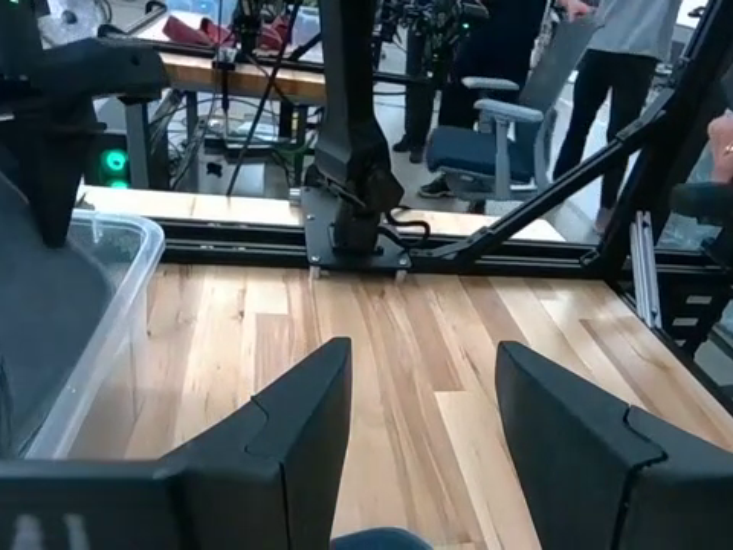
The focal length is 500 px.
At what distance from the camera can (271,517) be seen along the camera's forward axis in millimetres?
51

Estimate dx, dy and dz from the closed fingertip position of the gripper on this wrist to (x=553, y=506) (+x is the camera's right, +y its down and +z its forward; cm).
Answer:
(1.6, 1.8, -3.0)

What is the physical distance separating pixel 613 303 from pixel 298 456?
0.703 meters

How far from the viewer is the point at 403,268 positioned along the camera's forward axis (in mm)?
634

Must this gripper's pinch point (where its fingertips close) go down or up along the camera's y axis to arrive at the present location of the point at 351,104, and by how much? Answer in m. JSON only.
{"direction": "up", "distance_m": 0.191}

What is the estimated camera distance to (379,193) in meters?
0.560

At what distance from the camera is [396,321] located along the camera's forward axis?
57.4cm

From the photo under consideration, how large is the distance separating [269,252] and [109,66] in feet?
1.211

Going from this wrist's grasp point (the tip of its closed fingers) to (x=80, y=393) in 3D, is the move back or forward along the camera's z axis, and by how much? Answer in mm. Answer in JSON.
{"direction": "forward", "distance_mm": 124}

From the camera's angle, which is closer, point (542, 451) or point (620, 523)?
point (620, 523)

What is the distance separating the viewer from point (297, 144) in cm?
263.3

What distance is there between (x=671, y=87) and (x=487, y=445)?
47.7 cm

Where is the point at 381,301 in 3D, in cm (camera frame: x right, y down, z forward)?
(1.8, 3.3, 60.4)

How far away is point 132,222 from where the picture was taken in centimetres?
36.2

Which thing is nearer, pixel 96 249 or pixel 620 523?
pixel 620 523

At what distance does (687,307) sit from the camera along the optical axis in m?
0.769

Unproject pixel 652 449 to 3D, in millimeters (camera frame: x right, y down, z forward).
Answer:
(36, 22, 60)

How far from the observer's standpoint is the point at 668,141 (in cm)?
59.9

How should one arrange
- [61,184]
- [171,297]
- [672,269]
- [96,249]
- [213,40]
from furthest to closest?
[213,40] > [672,269] > [171,297] > [96,249] > [61,184]

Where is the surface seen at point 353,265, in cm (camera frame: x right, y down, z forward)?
(-1.6, -1.2, 62.1)

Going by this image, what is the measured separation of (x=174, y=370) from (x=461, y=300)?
0.348 m

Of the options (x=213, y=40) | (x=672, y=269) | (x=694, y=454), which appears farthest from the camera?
(x=213, y=40)

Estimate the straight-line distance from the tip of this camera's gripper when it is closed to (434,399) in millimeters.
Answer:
385

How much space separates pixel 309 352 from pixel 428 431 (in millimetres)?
148

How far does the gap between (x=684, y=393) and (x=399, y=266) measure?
356 millimetres

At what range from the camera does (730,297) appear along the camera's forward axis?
785 mm
